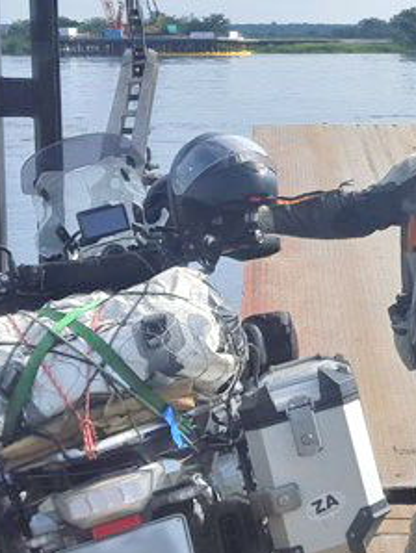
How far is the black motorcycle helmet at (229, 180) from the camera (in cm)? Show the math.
Opposite edges: (166, 182), (278, 182)
Real size ~ 28.7 cm
Apparent size = 278 - 166 = 112 px
Focal length ~ 1430 px
Distance = focal length * real size / apparent size = 1430 * 28.7 / 112 = 366.4 cm
